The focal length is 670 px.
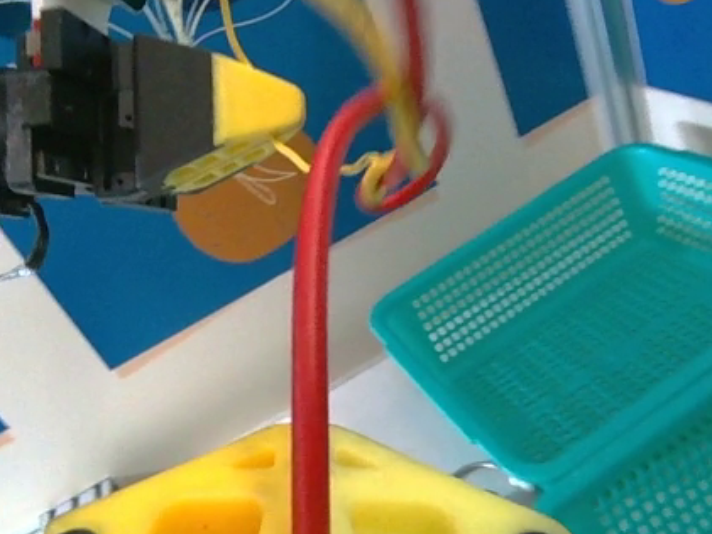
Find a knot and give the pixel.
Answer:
(399, 154)

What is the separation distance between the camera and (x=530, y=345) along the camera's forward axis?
68.9 cm

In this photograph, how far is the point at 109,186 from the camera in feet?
0.834

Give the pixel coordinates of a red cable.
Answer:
[313,323]

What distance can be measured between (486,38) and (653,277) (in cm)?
29.9

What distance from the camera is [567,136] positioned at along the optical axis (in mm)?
789

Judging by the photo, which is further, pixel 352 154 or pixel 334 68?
pixel 352 154

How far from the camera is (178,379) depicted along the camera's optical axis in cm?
74.0

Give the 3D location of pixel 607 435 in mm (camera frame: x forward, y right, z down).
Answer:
(463, 166, 111)

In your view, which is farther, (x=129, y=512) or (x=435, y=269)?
(x=435, y=269)

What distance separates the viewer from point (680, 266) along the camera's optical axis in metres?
0.696

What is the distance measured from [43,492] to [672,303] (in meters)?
0.698

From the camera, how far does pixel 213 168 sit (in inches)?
10.38

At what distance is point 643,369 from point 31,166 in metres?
0.556

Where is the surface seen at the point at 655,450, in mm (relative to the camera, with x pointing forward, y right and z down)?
(459, 194, 119)

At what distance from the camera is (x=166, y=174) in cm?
24.8

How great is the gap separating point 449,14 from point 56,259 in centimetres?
46.4

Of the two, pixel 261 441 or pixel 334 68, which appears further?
pixel 334 68

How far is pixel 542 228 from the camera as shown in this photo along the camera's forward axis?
2.298 feet
